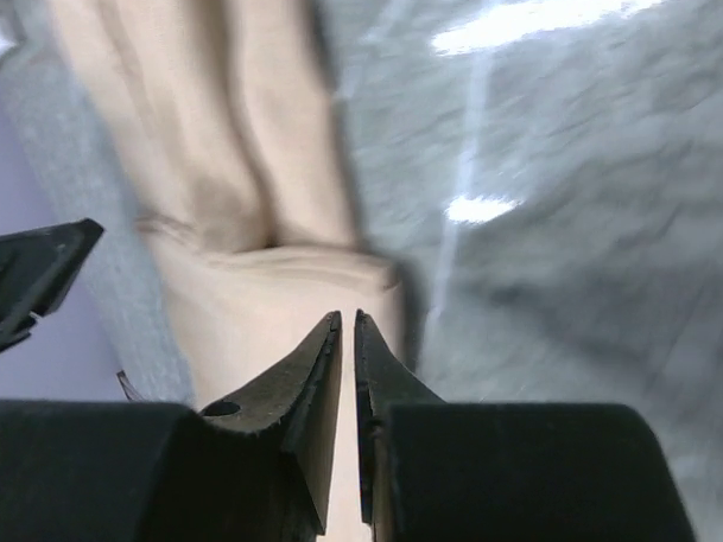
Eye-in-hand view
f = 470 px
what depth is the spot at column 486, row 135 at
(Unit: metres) 0.126 m.
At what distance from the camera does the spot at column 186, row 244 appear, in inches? 11.0 in.
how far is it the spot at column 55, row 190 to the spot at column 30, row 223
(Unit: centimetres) 12.2 cm.
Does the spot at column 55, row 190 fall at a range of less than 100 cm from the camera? Yes.
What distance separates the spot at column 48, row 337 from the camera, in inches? 28.2 in.
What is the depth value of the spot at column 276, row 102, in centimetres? 17.8 cm.
